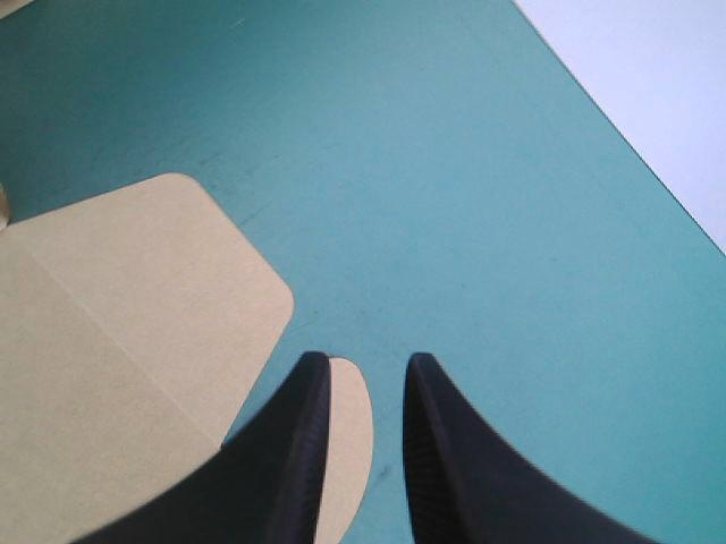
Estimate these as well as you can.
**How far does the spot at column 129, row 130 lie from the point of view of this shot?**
363 millimeters from the camera.

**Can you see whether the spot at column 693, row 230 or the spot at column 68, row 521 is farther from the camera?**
The spot at column 693, row 230 is further away.

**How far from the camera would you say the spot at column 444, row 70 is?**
Estimated at 453 millimeters.

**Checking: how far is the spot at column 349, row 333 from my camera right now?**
The camera is 395 millimeters from the spot at column 349, row 333.

